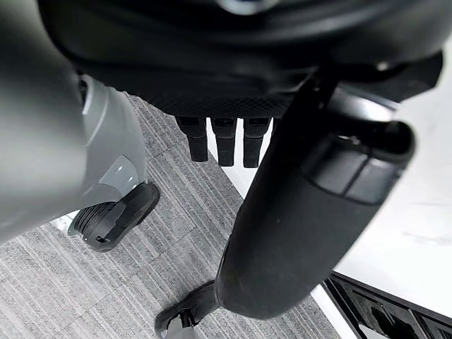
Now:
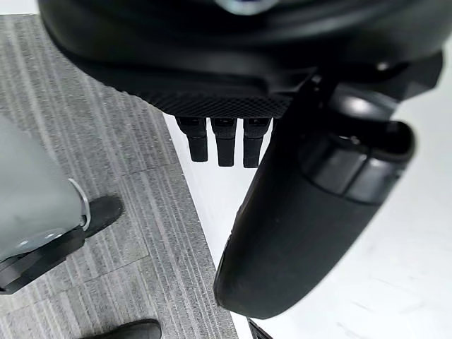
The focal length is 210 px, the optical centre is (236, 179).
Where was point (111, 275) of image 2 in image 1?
[169, 252]
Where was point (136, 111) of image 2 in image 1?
hidden
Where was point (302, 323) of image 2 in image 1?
[364, 248]
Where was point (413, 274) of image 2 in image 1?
out of view
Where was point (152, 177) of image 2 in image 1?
[176, 154]
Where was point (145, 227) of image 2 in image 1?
[185, 202]
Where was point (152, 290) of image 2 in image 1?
[209, 256]
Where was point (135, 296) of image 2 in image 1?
[196, 264]
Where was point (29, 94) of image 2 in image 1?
hidden
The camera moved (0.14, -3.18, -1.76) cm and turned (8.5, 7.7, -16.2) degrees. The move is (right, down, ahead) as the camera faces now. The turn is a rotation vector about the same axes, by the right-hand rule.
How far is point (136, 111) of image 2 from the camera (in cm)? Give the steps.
Match in image 1: hidden, so can't triangulate
Depth ≈ 57.3 cm
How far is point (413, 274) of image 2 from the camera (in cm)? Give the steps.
Match in image 1: out of view, so can't triangulate
Depth ≈ 14.7 cm
